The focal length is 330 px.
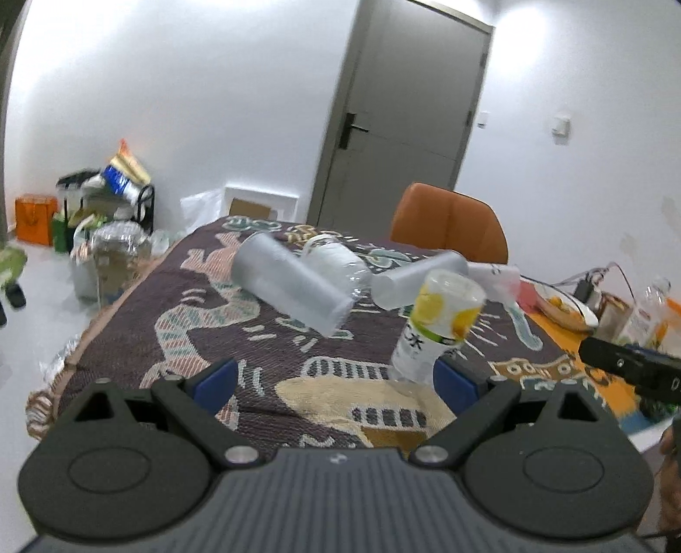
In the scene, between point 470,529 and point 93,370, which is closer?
point 470,529

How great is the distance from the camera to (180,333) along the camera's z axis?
321 mm

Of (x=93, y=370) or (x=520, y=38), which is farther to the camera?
(x=520, y=38)

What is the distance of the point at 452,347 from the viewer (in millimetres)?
290

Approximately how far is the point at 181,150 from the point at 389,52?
4.508 feet

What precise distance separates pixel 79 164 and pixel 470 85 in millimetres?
2634

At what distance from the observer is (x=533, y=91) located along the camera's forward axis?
4.001ft

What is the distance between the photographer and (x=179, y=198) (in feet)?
5.907

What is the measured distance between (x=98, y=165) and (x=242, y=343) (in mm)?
2103

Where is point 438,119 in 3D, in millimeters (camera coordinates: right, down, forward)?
(611, -977, 1790)

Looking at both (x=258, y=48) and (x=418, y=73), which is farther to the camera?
(x=418, y=73)

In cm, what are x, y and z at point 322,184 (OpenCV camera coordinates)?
(-10.6, -55.0, 189.2)

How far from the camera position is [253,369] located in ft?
0.998

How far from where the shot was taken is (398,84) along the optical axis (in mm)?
1672

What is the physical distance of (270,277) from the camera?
1.285 ft

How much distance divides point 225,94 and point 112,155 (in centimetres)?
83.7

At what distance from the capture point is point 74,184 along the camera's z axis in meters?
1.412

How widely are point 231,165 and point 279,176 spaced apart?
301 millimetres

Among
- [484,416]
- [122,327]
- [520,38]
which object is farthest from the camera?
[520,38]

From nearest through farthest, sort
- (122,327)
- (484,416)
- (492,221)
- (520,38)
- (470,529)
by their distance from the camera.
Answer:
(470,529)
(484,416)
(122,327)
(492,221)
(520,38)

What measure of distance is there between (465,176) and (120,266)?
6.400 feet

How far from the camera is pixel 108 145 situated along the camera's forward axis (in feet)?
5.111

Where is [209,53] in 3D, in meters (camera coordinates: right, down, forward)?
(-0.756, -1.304, 1.443)
